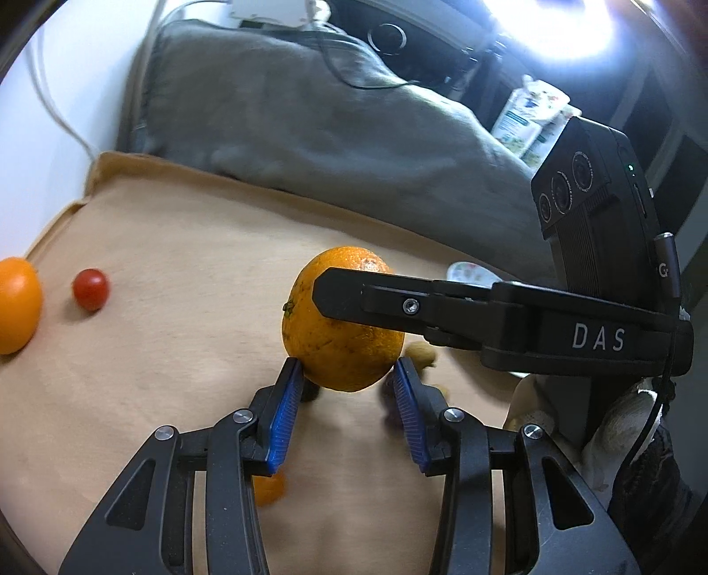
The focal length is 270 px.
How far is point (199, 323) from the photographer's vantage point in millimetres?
177

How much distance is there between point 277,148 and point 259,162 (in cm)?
2.6

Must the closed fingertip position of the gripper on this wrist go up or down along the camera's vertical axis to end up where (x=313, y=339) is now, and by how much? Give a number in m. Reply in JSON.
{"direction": "up", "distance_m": 0.018}

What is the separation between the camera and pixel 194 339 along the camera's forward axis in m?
0.168

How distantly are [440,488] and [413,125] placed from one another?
349 millimetres

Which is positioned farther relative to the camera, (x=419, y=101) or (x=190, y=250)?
(x=419, y=101)

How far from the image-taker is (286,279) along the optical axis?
0.787 ft

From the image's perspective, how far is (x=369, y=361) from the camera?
9.9 cm

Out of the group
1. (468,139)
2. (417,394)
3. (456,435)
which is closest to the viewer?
(456,435)

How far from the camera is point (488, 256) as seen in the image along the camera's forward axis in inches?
16.11

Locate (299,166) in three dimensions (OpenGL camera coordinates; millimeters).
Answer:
(-53, 139, -270)

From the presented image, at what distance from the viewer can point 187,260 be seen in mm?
206

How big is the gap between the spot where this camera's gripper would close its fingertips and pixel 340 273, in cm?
6.0

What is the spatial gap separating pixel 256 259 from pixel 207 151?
0.160 meters

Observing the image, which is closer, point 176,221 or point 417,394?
point 417,394

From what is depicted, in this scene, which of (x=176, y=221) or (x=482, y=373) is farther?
(x=482, y=373)

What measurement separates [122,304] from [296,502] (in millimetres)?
184

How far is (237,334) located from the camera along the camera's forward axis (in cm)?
18.6

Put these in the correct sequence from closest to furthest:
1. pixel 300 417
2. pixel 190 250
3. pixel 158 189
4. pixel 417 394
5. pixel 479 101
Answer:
pixel 417 394
pixel 300 417
pixel 190 250
pixel 158 189
pixel 479 101

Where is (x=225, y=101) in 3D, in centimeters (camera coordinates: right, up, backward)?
(-13.5, 21.2, -22.0)

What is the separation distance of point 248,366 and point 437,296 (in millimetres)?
149

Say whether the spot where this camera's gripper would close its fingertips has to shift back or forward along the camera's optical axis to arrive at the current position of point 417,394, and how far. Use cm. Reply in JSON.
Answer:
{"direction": "back", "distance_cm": 4.3}

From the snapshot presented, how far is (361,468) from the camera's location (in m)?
0.154

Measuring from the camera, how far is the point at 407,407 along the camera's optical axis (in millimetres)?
87

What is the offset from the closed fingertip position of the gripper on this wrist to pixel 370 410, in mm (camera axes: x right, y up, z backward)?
(17, -51, -58)

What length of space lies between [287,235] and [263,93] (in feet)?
0.531

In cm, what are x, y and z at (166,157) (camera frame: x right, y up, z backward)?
(-22.0, 16.6, -24.4)
